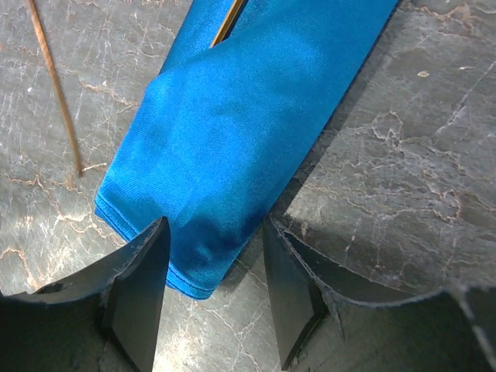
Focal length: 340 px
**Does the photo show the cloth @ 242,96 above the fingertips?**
Yep

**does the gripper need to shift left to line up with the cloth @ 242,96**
Nope

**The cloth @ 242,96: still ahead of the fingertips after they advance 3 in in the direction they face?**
Nope

